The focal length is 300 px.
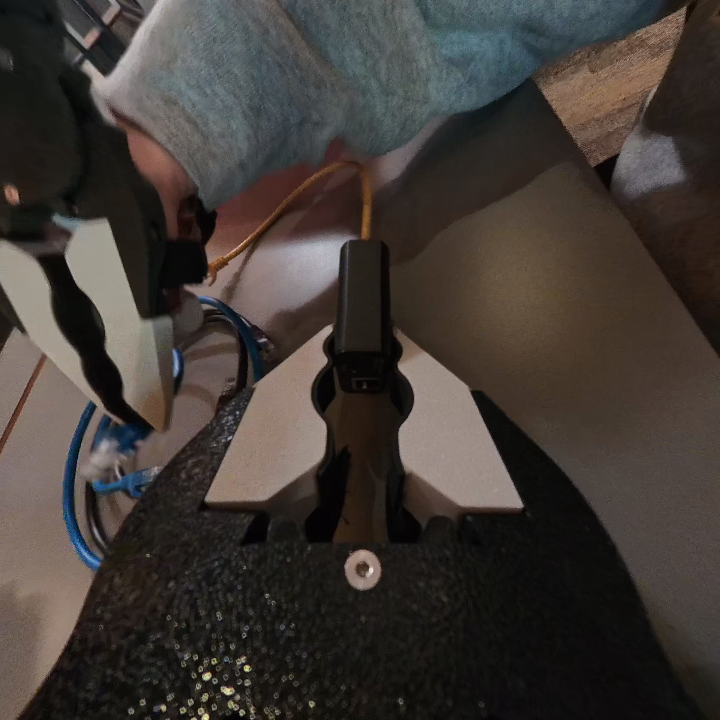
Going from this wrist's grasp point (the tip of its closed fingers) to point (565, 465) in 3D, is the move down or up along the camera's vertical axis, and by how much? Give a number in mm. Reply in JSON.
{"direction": "down", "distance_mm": 56}

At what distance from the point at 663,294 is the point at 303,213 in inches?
9.42

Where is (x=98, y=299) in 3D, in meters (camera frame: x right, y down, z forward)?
(-0.111, -0.026, 0.128)

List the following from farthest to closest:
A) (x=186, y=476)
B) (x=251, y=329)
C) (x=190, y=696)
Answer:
(x=251, y=329) > (x=186, y=476) > (x=190, y=696)

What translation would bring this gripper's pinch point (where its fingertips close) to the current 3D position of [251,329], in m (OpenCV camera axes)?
(-0.077, -0.005, 0.063)

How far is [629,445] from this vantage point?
107mm

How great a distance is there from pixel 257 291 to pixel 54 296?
0.126 m

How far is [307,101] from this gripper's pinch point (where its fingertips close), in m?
0.129

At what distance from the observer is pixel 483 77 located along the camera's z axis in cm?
17.5

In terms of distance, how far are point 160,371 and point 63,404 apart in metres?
0.279

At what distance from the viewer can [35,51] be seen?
0.100 metres

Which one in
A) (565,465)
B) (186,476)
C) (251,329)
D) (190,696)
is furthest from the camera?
(251,329)

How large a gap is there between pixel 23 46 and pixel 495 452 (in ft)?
0.631

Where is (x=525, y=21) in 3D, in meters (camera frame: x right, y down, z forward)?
(0.083, -0.169, 0.151)

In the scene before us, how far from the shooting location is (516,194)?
170 mm

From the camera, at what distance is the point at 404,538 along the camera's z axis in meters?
0.126

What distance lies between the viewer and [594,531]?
5.8cm

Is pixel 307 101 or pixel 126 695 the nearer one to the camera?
pixel 126 695

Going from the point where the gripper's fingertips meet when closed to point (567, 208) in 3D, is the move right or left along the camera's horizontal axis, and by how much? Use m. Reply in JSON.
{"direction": "right", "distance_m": 0.105}

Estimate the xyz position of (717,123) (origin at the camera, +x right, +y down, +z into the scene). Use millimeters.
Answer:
(183, -121, 155)

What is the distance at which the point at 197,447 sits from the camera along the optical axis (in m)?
0.074

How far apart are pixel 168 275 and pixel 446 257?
0.471 ft

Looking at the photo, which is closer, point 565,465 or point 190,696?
point 190,696

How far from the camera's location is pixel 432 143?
22.0cm

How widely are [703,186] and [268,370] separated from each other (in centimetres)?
26.3

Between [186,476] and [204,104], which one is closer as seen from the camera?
[186,476]

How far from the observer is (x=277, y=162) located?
0.630 feet
